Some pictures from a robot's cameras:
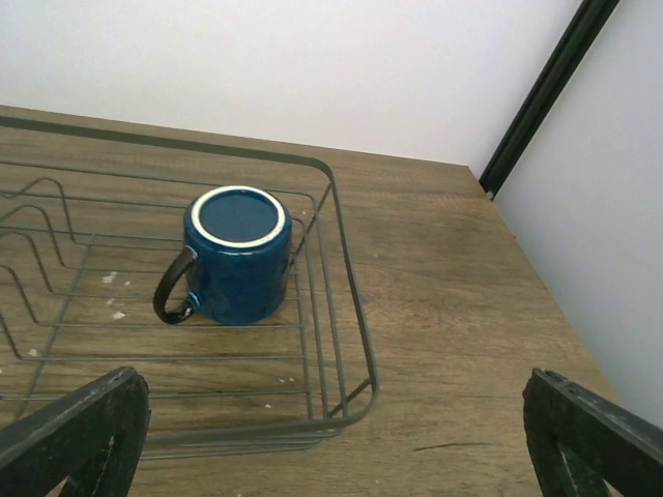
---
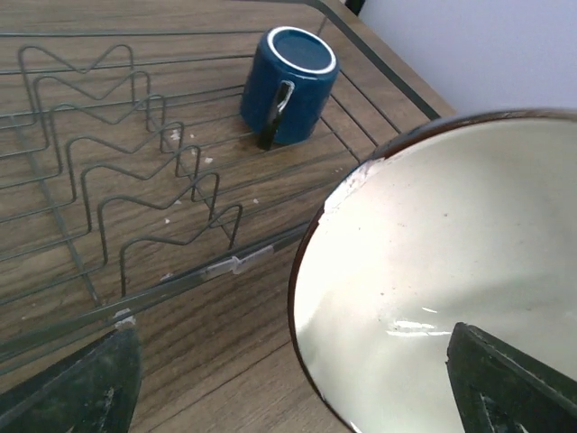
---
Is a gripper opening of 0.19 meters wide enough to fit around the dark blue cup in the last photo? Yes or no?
yes
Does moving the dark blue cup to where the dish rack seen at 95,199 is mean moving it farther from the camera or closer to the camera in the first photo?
farther
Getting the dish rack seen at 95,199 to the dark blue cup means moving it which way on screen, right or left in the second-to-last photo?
right
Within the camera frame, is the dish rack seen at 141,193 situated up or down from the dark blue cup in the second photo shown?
down
